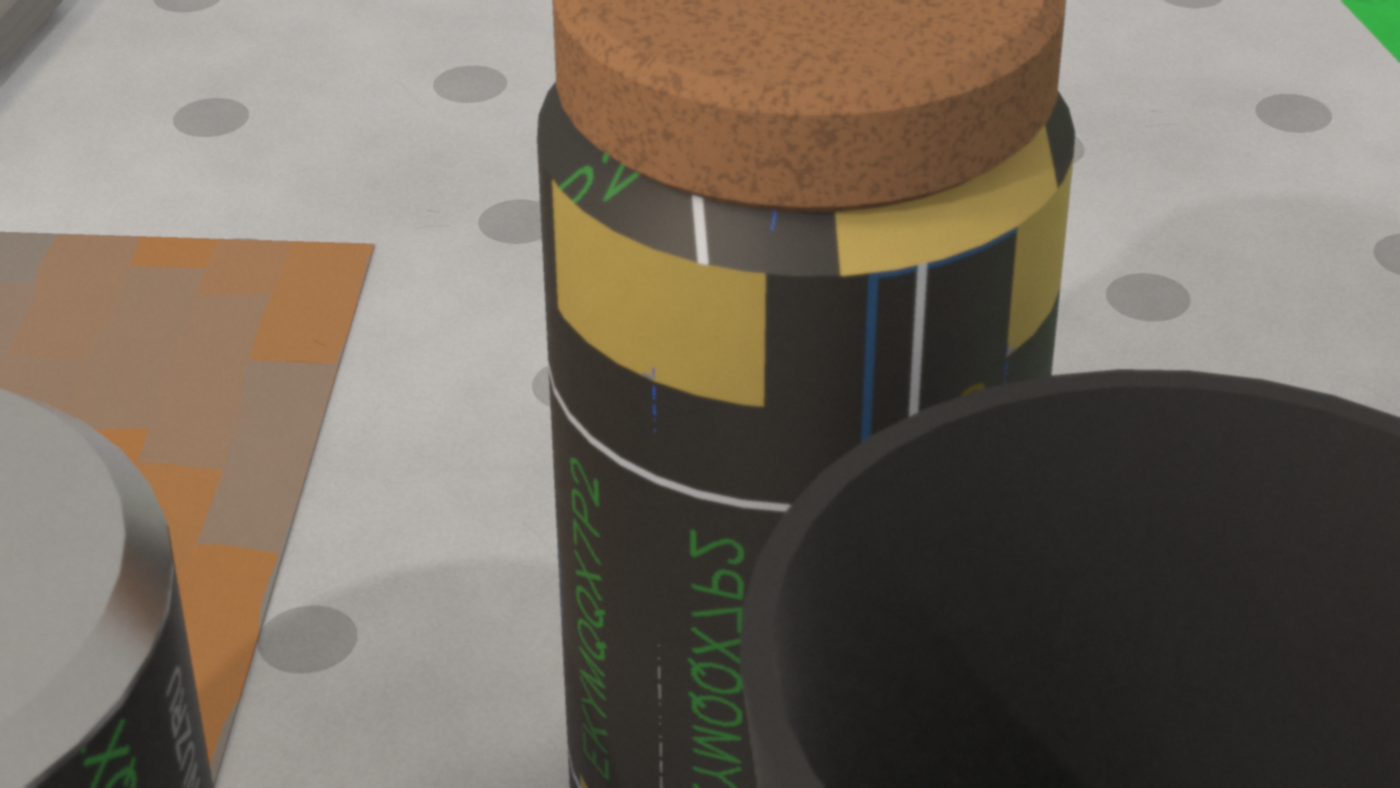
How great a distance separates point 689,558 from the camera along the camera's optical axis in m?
0.290

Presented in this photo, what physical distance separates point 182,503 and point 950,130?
20.0 cm

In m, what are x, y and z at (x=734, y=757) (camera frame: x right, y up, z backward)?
(0.004, -0.044, -0.307)

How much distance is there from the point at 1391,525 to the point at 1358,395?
0.193 metres

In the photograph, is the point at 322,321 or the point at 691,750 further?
the point at 322,321

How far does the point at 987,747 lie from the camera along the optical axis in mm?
277

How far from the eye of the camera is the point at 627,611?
30.2 cm

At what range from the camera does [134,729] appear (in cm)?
23.4

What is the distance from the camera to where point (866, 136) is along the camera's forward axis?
0.837 ft

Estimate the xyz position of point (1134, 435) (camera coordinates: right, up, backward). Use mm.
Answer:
(45, -4, -259)

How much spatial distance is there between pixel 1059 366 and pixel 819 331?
0.621 feet

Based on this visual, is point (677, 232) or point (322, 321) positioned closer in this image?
point (677, 232)

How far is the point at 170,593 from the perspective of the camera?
0.243m

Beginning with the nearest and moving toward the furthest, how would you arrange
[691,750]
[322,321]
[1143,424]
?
[1143,424]
[691,750]
[322,321]

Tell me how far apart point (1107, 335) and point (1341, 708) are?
19.4 cm

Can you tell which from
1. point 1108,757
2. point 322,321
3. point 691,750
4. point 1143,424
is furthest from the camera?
point 322,321

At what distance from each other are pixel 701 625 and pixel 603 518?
0.056 feet

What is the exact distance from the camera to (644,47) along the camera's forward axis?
0.260m

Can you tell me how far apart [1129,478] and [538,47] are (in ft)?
0.991

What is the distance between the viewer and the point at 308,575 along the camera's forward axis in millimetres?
404

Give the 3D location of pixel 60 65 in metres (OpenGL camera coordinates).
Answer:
(-0.137, 0.070, -0.536)

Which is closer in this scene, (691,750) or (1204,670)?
(1204,670)

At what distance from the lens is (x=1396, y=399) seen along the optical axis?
440 mm
